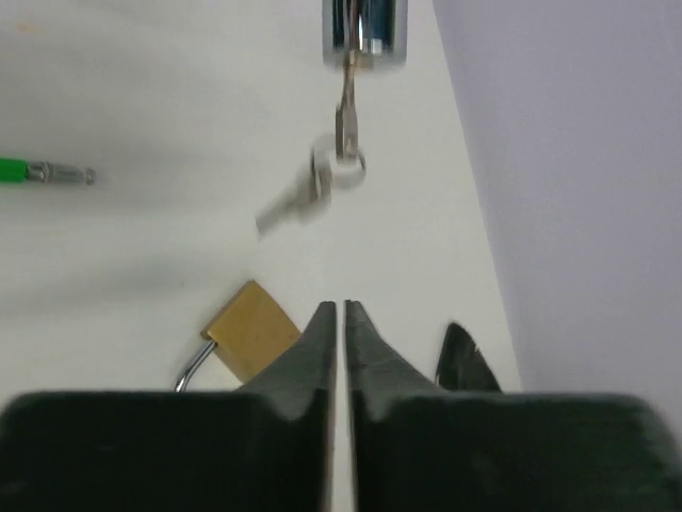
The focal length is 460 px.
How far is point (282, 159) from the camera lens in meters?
0.37

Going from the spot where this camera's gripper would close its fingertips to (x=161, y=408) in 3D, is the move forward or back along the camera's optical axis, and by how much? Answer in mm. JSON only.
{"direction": "back", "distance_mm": 115}

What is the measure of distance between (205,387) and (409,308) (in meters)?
0.23

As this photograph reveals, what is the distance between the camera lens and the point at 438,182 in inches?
21.33

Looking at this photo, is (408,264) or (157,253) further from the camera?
(408,264)

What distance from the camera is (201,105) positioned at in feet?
1.08

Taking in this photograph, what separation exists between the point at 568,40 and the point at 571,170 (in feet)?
0.50

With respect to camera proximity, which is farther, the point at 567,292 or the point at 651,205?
the point at 567,292

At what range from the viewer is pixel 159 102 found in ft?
1.00

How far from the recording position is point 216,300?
0.30 m

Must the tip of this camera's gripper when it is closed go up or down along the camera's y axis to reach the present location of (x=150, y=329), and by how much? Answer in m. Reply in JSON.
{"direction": "down", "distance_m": 0.025}

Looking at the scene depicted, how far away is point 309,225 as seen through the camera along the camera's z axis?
0.38 m

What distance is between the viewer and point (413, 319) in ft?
1.49

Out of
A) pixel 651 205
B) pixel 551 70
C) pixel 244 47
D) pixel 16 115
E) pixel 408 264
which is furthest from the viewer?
pixel 551 70

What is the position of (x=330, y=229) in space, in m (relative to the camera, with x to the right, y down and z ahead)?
(-0.009, -0.022, 0.395)

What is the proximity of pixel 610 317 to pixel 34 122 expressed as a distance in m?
0.58

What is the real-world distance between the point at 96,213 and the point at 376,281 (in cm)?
24.1

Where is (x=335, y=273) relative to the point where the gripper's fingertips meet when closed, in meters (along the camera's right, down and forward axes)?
(-0.005, -0.003, 0.239)

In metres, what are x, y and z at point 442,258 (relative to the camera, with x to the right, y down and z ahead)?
(0.114, 0.003, 0.515)

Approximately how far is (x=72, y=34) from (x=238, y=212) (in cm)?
14.4

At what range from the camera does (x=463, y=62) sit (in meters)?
0.64

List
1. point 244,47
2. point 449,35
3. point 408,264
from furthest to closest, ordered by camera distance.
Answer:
point 449,35, point 408,264, point 244,47

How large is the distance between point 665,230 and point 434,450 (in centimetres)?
57.6

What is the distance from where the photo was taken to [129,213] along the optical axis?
10.82 inches

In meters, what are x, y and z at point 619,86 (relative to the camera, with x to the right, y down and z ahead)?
(0.314, -0.190, 0.511)

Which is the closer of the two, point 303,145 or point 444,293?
point 303,145

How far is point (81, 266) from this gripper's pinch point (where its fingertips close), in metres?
0.17
